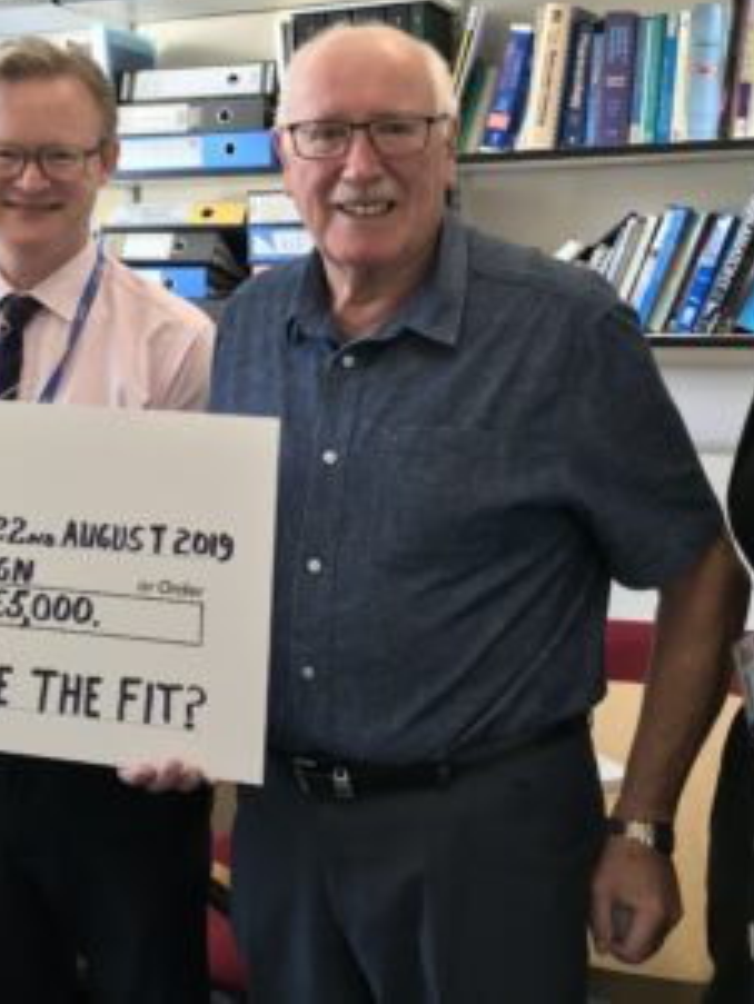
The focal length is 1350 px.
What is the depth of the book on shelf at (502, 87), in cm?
313.9
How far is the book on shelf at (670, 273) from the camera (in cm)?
302.1
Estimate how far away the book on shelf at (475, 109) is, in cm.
320.3
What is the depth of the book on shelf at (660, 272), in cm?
303.9
